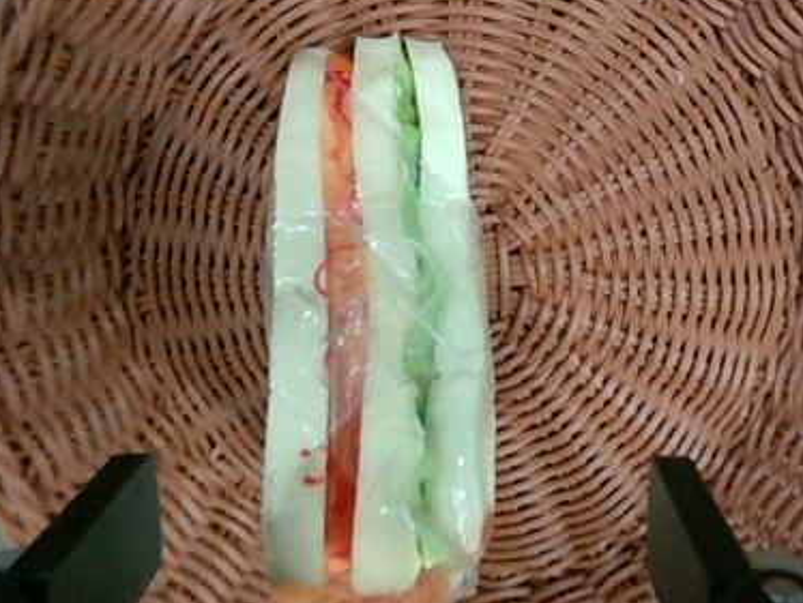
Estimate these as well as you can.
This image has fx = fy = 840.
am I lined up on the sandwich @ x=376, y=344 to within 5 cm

Yep.

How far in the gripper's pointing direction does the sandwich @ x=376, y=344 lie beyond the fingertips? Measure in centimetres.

~2.3 cm.

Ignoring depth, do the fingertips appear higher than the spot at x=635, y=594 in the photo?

Yep.

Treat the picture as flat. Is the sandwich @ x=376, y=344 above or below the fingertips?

Above.

